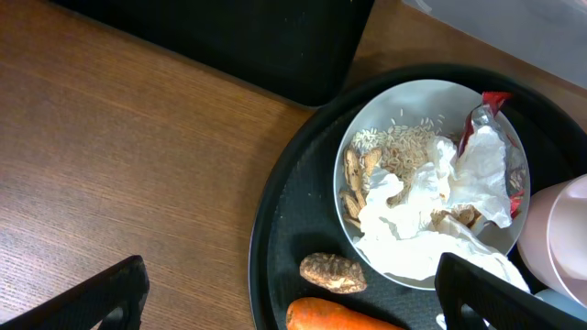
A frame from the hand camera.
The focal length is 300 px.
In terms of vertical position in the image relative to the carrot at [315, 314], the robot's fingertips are further up.
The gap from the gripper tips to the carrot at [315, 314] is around 17.7cm.
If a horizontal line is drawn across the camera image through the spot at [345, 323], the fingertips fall above it.
